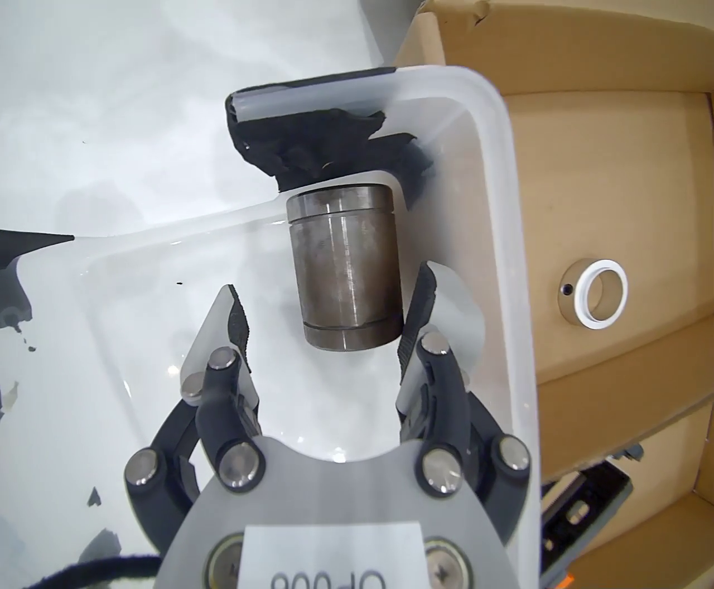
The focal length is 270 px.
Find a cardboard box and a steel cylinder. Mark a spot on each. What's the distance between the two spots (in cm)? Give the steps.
Cardboard box: pixel (608, 95), depth ≈ 16.8 cm
Steel cylinder: pixel (343, 230), depth ≈ 10.9 cm
Difference in the image plane ≈ 21.8 cm
Depth difference = 16.8 − 10.9 = 5.9 cm
Total distance = √(difference in the image plane² + depth difference²) = √(21.8² + 5.9²) = 22.6 cm
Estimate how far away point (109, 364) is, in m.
0.153
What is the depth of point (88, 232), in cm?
14.3
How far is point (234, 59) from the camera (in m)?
0.141
